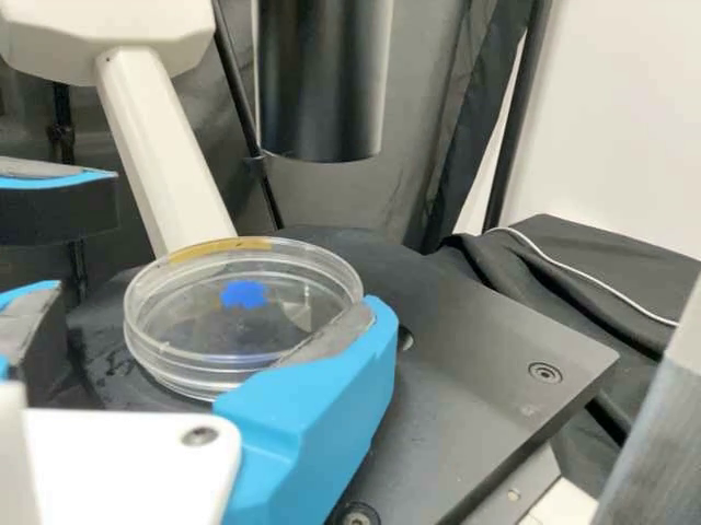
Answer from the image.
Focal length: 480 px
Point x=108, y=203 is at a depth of 206mm.
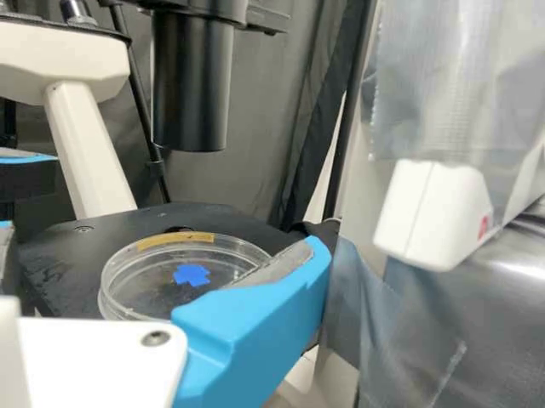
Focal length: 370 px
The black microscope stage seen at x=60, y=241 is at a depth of 252mm.
